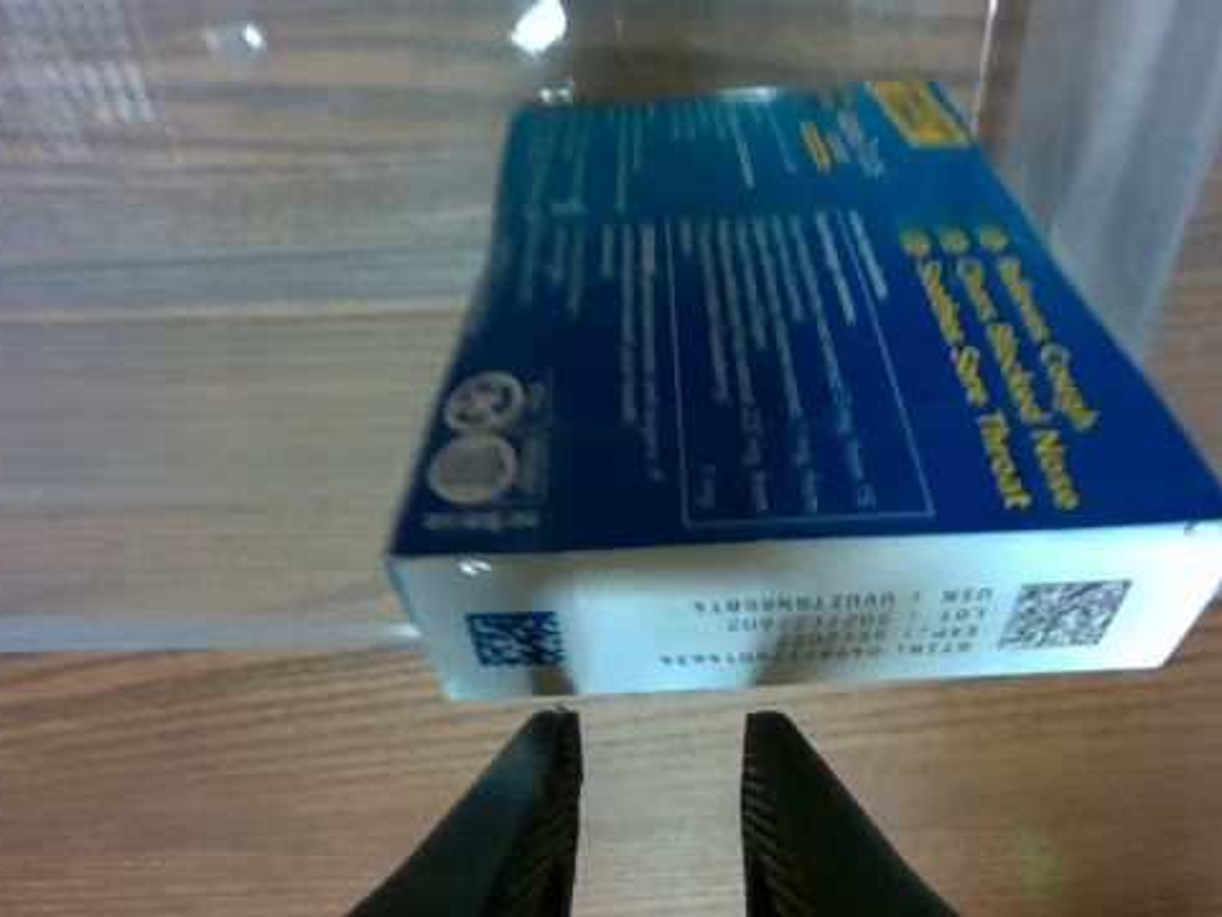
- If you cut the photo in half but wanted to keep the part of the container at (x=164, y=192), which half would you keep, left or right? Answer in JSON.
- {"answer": "left"}
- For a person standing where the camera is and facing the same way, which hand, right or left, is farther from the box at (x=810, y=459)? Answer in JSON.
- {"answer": "left"}
